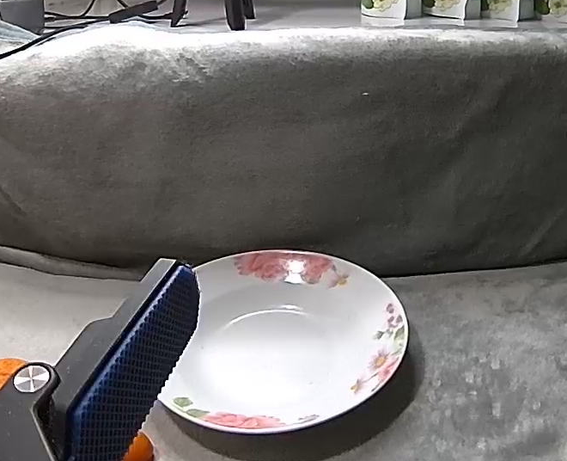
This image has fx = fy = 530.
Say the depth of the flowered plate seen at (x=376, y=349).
334 millimeters
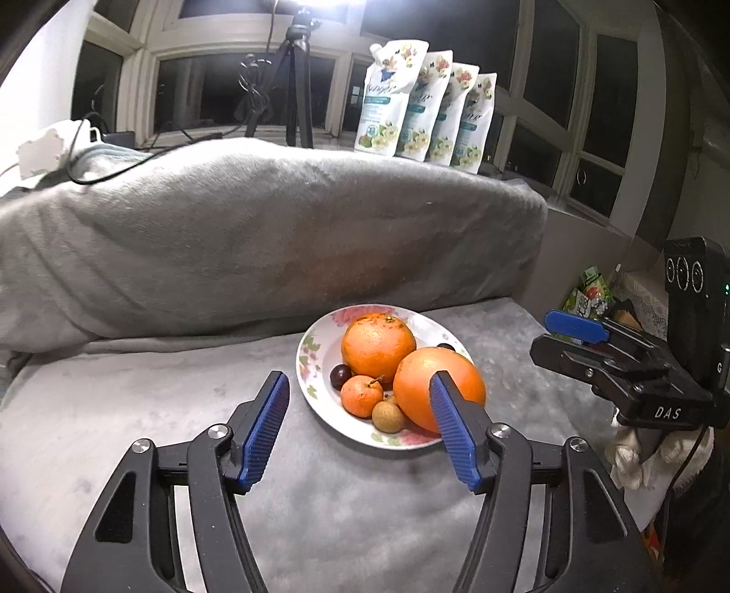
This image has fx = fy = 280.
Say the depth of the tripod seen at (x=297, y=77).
254 millimeters
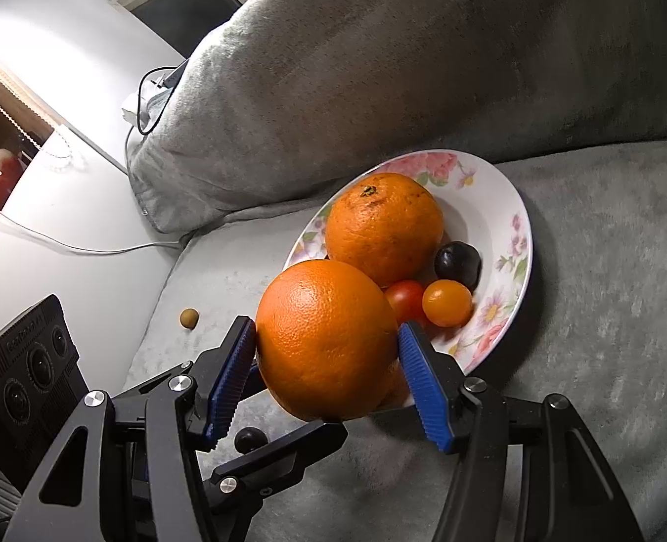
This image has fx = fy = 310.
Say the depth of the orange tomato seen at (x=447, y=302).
137 millimeters
